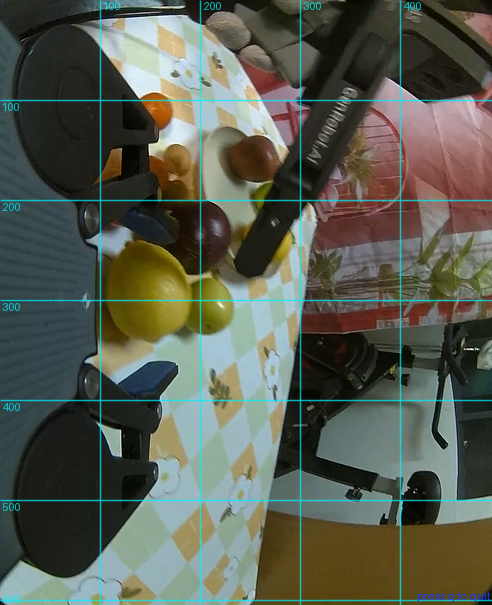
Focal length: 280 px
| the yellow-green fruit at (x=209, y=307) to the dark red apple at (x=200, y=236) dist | 5 cm |
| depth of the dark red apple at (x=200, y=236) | 19 cm |
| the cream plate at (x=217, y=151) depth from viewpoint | 30 cm |
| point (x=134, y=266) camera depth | 15 cm |
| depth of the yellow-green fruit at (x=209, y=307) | 21 cm |
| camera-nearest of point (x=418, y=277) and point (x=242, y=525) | point (x=242, y=525) |
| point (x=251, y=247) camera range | 13 cm |
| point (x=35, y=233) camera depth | 4 cm |
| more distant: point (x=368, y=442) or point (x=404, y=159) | point (x=368, y=442) |
